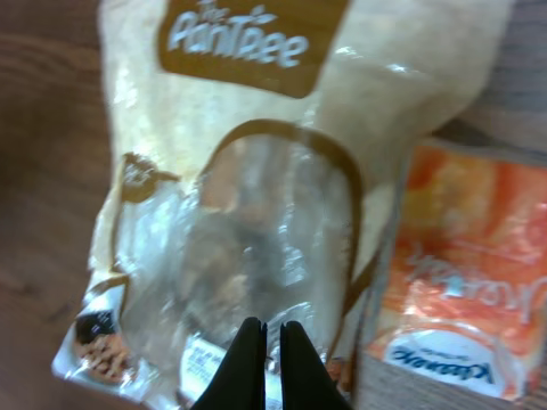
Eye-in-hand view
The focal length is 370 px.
Find the real distance, not the image one, between the spot at (60, 221) and the spot at (479, 47). In centimeters, please. Format: JSON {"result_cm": 23.4}
Not the pixel distance, the real one: how far is the spot at (503, 169) from the spot at (48, 264) in centimeters? Format: JSON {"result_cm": 26.0}
Say which is more distant from the camera: the spot at (70, 137) or the spot at (503, 169). Format: JSON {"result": "spot at (70, 137)"}
Where along the depth axis is the spot at (211, 249), counting from the camera in centimeters? Format: JSON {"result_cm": 14.6}
For the spot at (60, 221) and the spot at (400, 322), how much farther from the camera is the first in centimeters? Format: JSON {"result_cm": 11.3}
